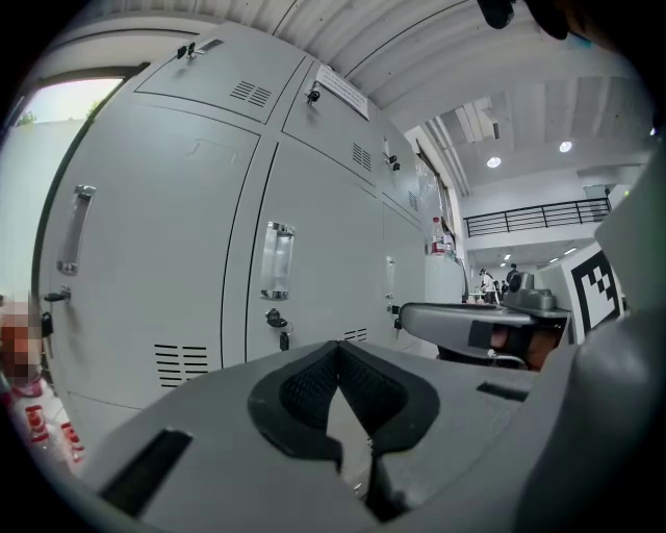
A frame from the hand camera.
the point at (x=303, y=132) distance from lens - 25.1 centimetres
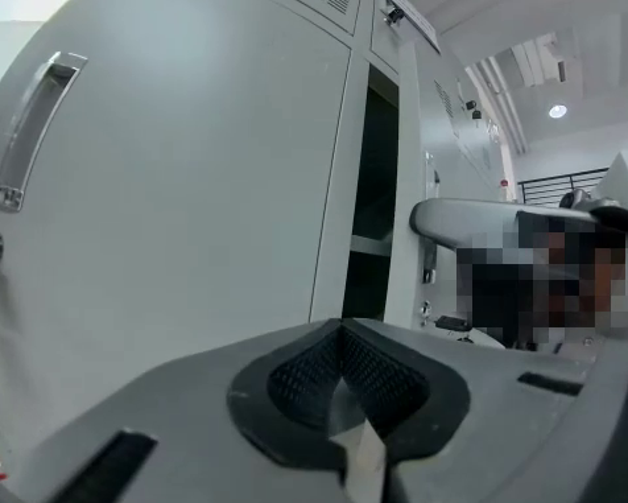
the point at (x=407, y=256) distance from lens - 12.3 centimetres
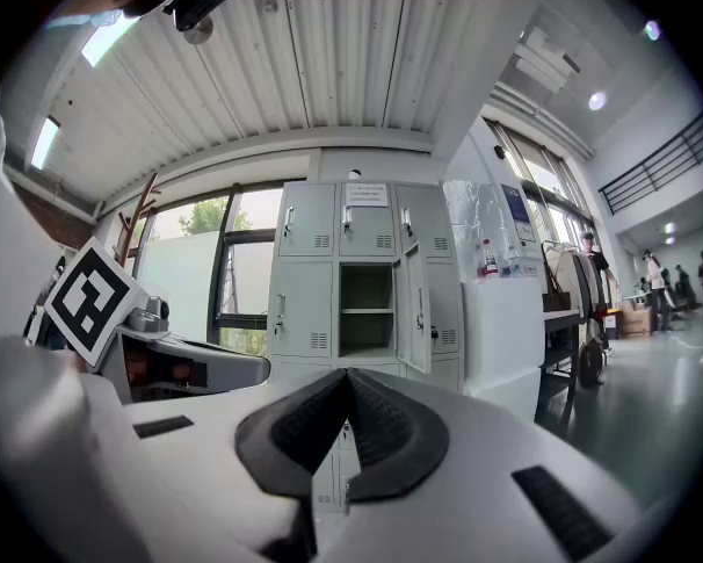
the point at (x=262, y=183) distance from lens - 170.6 centimetres
